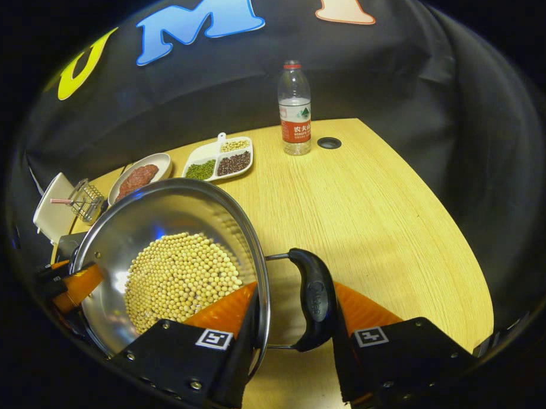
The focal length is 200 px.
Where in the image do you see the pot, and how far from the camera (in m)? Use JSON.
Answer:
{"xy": [158, 220], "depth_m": 0.222}

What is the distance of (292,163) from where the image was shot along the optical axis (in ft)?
1.227

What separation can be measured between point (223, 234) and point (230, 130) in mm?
424

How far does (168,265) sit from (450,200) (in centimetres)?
82.3

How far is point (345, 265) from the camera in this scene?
0.210m

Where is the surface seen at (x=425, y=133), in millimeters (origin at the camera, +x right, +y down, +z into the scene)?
(503, -277, 442)

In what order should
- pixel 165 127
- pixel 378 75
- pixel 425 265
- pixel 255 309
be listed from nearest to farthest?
pixel 255 309 → pixel 425 265 → pixel 378 75 → pixel 165 127

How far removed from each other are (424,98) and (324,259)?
0.645 m

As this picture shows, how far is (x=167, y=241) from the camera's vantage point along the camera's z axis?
22.6 cm

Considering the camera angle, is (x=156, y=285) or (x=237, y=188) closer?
(x=156, y=285)

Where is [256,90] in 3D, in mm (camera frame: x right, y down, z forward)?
(-50, -338, 416)

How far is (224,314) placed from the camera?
9.0 cm

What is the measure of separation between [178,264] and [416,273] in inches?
11.63

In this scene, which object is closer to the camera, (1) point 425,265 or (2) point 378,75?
(1) point 425,265

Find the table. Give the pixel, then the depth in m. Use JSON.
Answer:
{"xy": [383, 213], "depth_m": 0.253}

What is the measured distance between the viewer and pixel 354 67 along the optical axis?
34.9 centimetres

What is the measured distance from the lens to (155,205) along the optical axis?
0.702 ft

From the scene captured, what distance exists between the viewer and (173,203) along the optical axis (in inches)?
8.30

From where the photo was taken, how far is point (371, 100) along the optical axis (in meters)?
0.432
